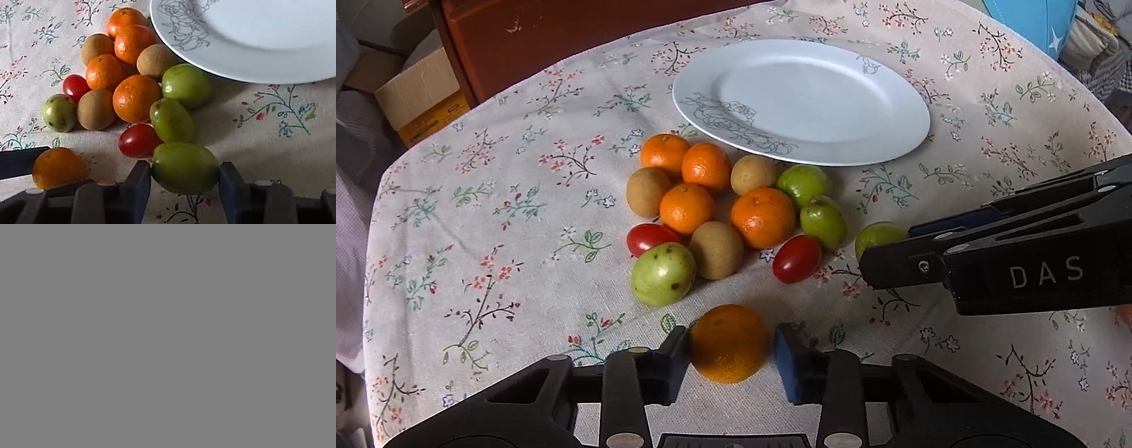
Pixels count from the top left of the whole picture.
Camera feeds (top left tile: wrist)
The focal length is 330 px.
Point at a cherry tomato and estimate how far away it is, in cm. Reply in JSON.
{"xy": [139, 141], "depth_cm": 19.8}
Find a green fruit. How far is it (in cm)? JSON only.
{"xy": [184, 168], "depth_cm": 13.8}
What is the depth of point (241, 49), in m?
0.221
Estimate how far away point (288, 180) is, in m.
0.171
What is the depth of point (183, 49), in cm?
22.0
